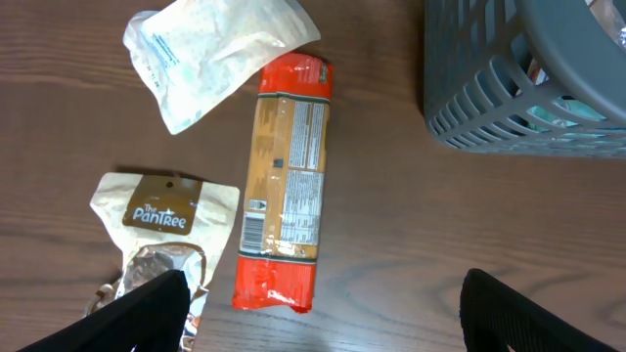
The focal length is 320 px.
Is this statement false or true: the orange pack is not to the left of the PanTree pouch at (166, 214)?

true

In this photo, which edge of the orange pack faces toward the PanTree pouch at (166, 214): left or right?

left

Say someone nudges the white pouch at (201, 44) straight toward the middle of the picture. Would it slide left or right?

right

